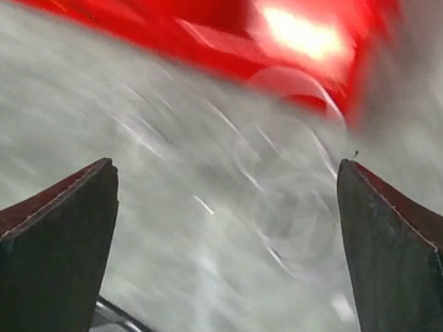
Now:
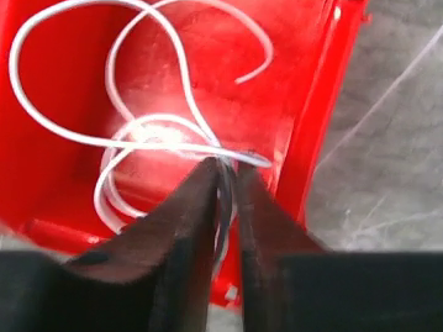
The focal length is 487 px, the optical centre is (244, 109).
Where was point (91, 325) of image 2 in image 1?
on the gripper
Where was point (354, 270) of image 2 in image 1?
on the gripper
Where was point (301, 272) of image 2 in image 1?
on the gripper
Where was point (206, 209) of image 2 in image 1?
on the gripper
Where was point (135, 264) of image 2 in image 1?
on the gripper
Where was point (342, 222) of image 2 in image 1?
[436, 72]
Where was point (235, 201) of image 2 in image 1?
on the gripper
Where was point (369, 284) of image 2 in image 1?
on the gripper
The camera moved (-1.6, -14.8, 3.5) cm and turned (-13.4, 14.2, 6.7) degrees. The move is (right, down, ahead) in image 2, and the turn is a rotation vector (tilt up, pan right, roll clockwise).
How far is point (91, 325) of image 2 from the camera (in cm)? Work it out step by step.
Same point in image 1: it moves with the camera, so can't triangulate
Depth by eye ≈ 3.6 cm
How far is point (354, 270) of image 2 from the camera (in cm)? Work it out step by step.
Same point in image 1: it moves with the camera, so can't triangulate
Depth by eye ≈ 3.3 cm
